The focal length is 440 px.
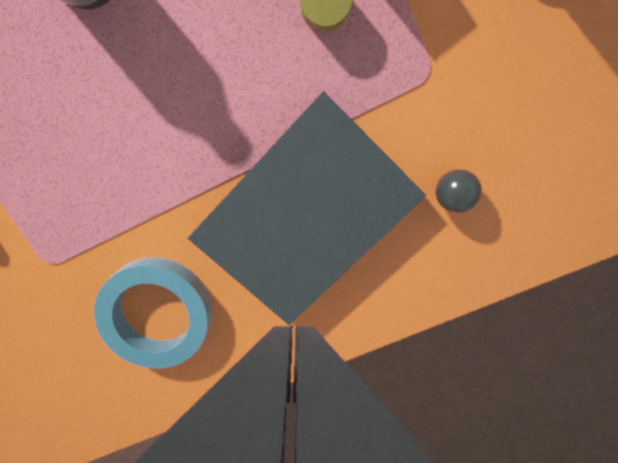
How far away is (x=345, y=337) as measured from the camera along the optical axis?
0.460 m

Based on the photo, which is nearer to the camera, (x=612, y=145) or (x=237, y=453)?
(x=237, y=453)

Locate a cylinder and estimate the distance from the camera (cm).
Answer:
(325, 13), 34.0 cm

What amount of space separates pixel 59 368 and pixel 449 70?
0.497 metres

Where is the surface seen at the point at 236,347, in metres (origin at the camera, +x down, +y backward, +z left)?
(0.124, -0.463, 0.078)

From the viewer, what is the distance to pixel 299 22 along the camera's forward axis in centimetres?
37.2

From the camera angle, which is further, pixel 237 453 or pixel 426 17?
pixel 426 17

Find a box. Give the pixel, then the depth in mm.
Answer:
(307,210), 392 mm

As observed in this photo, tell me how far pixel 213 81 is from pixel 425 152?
0.666ft

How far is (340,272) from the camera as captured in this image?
40.9 cm

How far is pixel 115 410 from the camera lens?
0.484 m

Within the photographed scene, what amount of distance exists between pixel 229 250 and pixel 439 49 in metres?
0.257

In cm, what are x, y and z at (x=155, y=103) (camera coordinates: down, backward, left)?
(-11.5, -39.0, 13.9)

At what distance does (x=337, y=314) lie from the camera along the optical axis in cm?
45.2

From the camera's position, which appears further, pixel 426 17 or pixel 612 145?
pixel 612 145

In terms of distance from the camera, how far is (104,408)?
19.03 inches

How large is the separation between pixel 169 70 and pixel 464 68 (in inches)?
10.21

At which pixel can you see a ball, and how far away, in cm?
(458, 190), 37.7 cm

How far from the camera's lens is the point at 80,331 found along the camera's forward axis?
0.456 meters

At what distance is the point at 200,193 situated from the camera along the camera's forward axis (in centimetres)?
41.5
